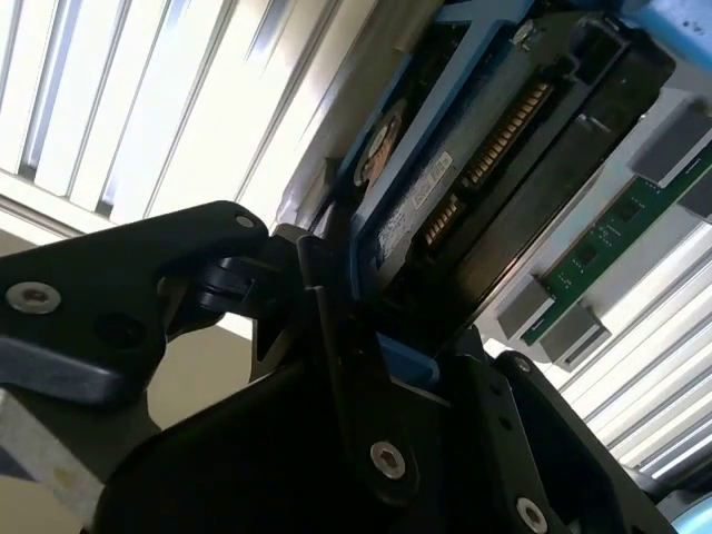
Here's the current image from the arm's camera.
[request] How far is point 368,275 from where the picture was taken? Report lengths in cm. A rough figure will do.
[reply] Roughly 12 centimeters.
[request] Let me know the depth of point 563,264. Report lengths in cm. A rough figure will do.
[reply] Roughly 25 centimeters.
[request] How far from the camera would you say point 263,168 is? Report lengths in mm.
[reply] Roughly 233 millimeters.
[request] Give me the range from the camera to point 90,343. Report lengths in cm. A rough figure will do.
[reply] Roughly 6 centimeters.
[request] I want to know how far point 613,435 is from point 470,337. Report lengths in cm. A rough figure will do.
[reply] Roughly 30 centimeters.
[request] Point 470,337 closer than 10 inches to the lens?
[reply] Yes.
